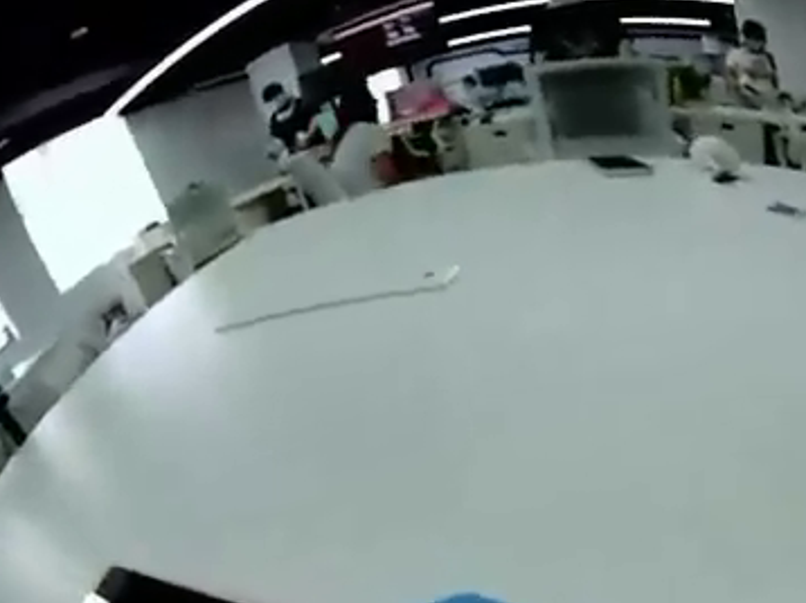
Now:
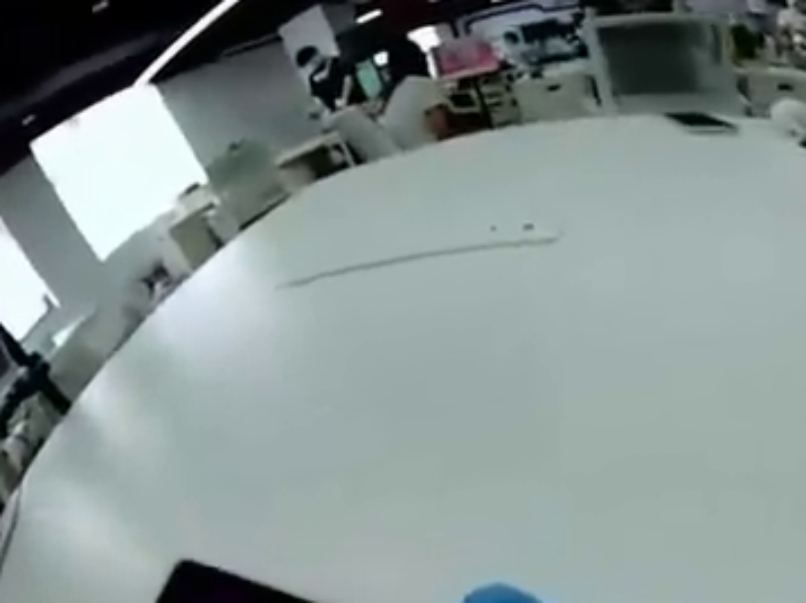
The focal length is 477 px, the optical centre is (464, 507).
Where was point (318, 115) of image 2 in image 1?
[277, 156]
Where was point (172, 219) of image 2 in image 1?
[131, 256]
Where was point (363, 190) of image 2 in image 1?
[313, 233]
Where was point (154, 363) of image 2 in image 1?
[108, 396]
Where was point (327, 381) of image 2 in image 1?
[259, 414]
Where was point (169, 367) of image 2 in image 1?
[123, 400]
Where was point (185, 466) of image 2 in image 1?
[134, 490]
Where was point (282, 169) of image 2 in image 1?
[238, 211]
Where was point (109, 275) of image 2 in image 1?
[68, 309]
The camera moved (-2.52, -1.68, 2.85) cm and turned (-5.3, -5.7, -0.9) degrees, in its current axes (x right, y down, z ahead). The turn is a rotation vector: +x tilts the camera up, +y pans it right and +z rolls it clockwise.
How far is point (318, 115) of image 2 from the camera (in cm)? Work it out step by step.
Match in image 1: (277, 156)
Lens distortion: too large to triangulate
Depth by eye ~ 320.9 cm
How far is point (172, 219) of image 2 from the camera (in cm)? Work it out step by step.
Match in image 1: (131, 256)
Lens distortion: too large to triangulate
Depth by eye ~ 358.5 cm
